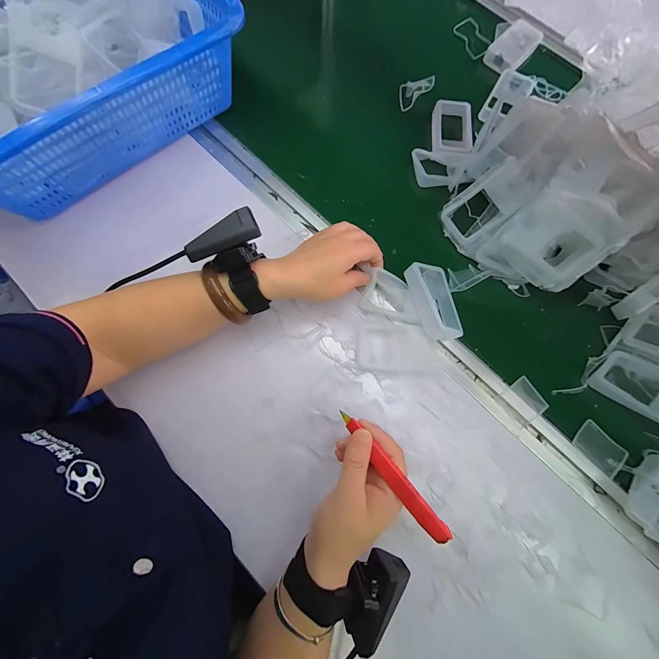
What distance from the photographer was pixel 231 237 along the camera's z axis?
268 mm

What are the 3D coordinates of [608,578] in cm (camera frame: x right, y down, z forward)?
(30.5, 27.2, 32.2)

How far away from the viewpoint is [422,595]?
302 millimetres

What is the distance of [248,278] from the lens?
28.4 centimetres

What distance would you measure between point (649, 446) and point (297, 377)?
42.3cm

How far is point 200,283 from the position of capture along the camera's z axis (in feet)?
0.945

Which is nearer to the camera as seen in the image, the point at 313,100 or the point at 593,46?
the point at 593,46

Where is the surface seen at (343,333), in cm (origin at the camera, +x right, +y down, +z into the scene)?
(1.8, 0.5, 36.3)

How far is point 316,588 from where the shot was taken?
0.783 feet

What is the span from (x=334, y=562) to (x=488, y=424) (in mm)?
224

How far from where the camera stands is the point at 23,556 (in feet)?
0.551

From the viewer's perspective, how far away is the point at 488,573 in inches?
11.84

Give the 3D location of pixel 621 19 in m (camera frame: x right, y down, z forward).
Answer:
(0.538, -0.571, 0.542)

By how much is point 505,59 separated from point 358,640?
79.2 centimetres

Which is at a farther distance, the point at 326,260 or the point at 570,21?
the point at 570,21

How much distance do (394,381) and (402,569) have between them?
17.6cm

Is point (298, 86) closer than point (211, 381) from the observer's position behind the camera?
No

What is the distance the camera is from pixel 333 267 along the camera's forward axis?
301 mm

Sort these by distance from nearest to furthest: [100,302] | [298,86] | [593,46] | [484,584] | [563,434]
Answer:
[100,302]
[484,584]
[563,434]
[593,46]
[298,86]

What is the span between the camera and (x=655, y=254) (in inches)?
13.91

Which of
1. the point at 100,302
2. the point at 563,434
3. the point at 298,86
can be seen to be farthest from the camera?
the point at 298,86

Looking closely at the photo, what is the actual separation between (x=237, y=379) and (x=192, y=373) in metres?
0.052

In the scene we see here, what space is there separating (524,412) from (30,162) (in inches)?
24.37
